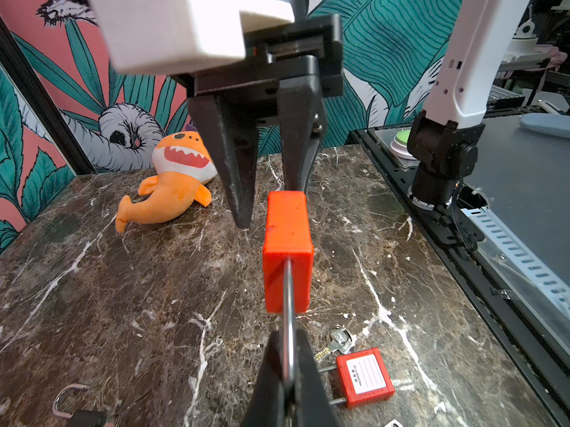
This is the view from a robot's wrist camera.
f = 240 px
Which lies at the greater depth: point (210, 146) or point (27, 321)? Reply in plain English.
My answer is point (27, 321).
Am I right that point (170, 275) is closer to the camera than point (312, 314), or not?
no
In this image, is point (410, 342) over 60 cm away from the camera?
no
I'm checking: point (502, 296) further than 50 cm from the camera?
no
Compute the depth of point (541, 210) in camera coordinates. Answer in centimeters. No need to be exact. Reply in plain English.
40 cm, roughly.
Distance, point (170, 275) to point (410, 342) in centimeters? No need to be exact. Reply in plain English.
Roughly 33 cm.
